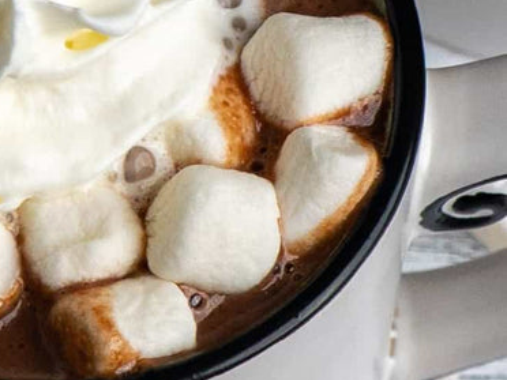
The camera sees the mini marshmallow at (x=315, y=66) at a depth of 30.3 centimetres.
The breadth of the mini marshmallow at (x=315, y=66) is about 1.5 centimetres.
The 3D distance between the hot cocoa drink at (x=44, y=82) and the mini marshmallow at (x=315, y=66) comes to 2.9 centimetres.
